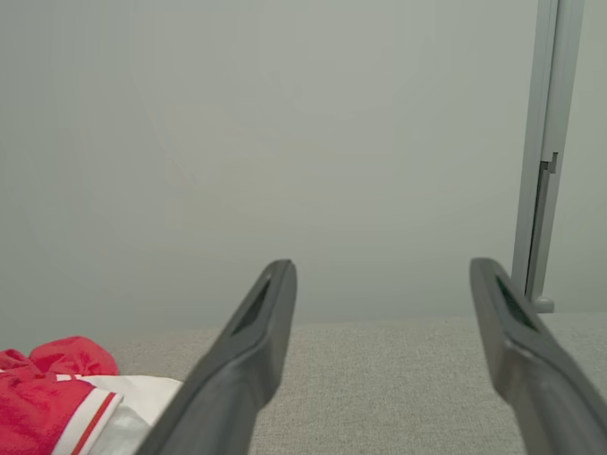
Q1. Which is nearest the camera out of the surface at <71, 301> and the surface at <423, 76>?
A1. surface at <423, 76>

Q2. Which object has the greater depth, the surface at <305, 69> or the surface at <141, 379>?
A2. surface at <305, 69>

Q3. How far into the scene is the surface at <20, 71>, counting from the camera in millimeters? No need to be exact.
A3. 696

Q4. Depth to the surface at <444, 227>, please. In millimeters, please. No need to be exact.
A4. 704

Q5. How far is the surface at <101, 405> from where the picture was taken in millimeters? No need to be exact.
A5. 273

